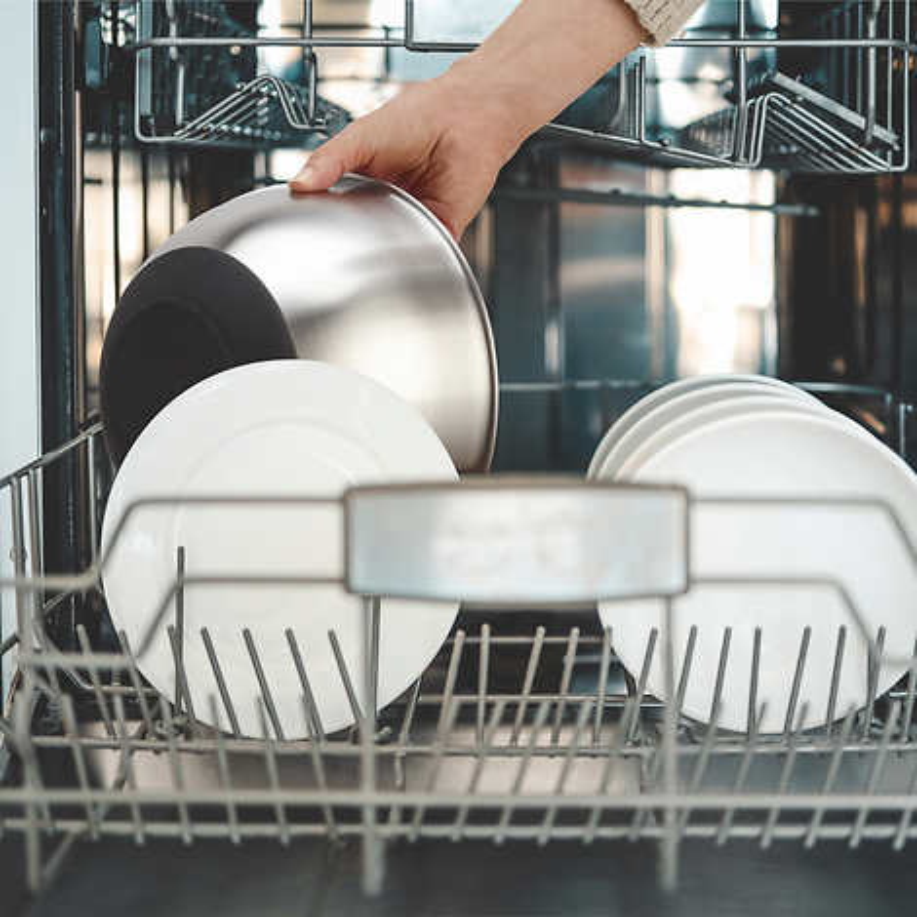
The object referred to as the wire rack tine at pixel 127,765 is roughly 2.8 inches long.
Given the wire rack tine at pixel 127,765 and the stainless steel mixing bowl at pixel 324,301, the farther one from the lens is the stainless steel mixing bowl.
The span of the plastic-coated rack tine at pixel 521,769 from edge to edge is 0.2 inches.
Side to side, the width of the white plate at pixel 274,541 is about 7.5 inches.
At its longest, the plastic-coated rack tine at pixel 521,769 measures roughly 2.6 inches.
